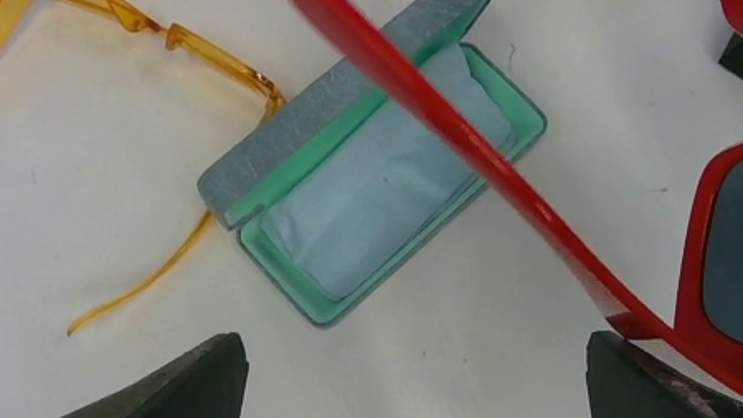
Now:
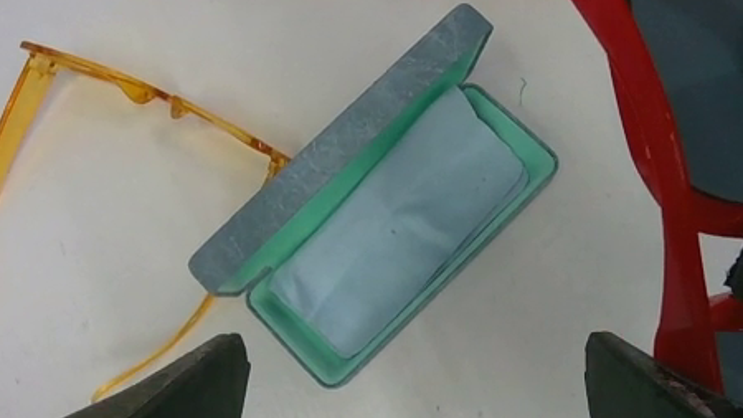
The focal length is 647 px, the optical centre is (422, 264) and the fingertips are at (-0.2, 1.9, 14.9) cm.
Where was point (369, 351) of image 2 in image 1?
[358, 294]
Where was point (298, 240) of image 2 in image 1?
[291, 181]
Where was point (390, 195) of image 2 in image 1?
[383, 145]
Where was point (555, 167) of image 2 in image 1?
[544, 127]
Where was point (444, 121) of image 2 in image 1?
[441, 76]
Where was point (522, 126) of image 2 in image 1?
[515, 87]
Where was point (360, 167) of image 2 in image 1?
[356, 115]
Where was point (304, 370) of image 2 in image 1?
[294, 308]
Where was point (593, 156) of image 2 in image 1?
[578, 121]
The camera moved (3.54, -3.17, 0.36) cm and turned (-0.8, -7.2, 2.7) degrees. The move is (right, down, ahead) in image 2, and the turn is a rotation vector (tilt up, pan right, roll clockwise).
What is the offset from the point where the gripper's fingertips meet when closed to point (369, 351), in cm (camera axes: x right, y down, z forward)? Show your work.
Match in image 1: (358, 294)
Lens distortion: small
With the camera's turn undone = (358, 294) rotated by (0.8, 7.2, -2.7) degrees = (441, 286)
Shift in x = 441 − 369 = 72 px
Pixels from centre = 441 − 422 = 19 px
Depth = (focal length × move right − pixels from centre × move ahead) ÷ shift = (647 × 3.54 − 19 × 0.36) ÷ 72 = (2290.38 − 6.84) ÷ 72 = 2283.54 ÷ 72 = 31.7 cm
Right of the camera = (x − centre x) × depth ÷ focal length = (369 − 422) × 31.7 ÷ 647 = -2.6 cm
Down from the camera = (y − centre y) × depth ÷ focal length = (351 − 264) × 31.7 ÷ 647 = 4.3 cm
From the fingertips = (right, down, depth) − fingertips = (-2.6, 4.3, 31.7) − (-0.2, 1.9, 14.9) = (-2.4, 2.4, 16.8) cm
Between the fingers? no
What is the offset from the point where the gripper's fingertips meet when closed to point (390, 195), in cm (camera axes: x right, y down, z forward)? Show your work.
Match in image 1: (383, 145)
Lens distortion: small
With the camera's turn undone = (383, 145) rotated by (0.8, 7.2, -2.7) degrees = (459, 136)
Shift in x = 459 − 390 = 69 px
Pixels from centre = 459 − 422 = 37 px
Depth = (focal length × move right − pixels from centre × move ahead) ÷ shift = (647 × 3.54 − 37 × 0.36) ÷ 69 = (2290.38 − 13.32) ÷ 69 = 2277.06 ÷ 69 = 33.0 cm
Right of the camera = (x − centre x) × depth ÷ focal length = (390 − 422) × 33.0 ÷ 647 = -1.6 cm
Down from the camera = (y − centre y) × depth ÷ focal length = (195 − 264) × 33.0 ÷ 647 = -3.5 cm
From the fingertips = (right, down, depth) − fingertips = (-1.6, -3.5, 33.0) − (-0.2, 1.9, 14.9) = (-1.4, -5.4, 18.1) cm
Between the fingers? no
